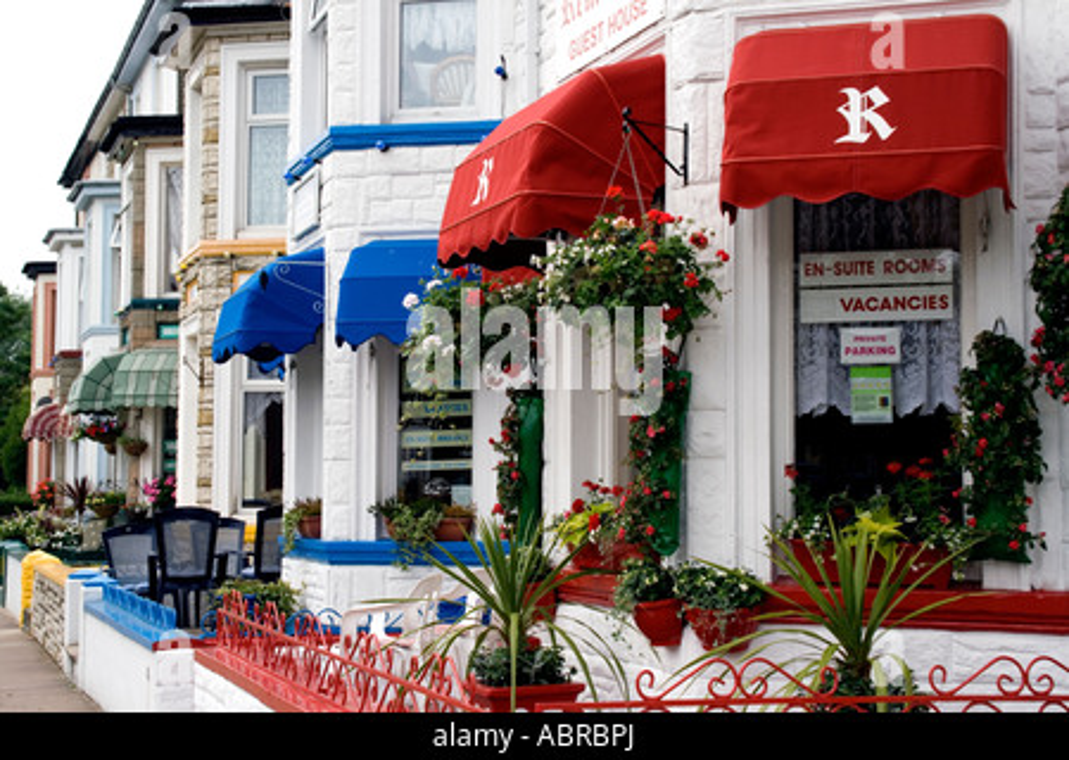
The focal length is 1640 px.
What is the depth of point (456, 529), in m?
13.23
